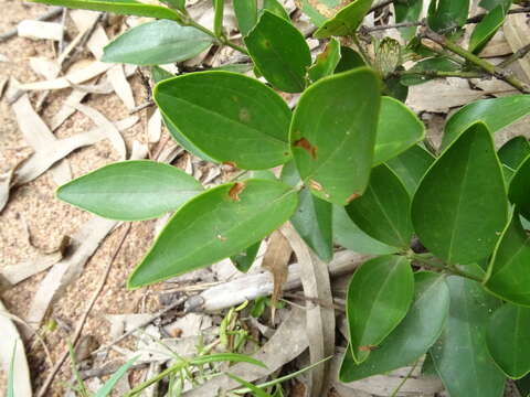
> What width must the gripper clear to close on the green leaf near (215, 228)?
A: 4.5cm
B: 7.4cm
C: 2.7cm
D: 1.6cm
C
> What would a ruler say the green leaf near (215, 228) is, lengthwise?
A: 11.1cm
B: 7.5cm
B
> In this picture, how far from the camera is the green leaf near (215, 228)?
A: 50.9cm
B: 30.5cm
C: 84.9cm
B
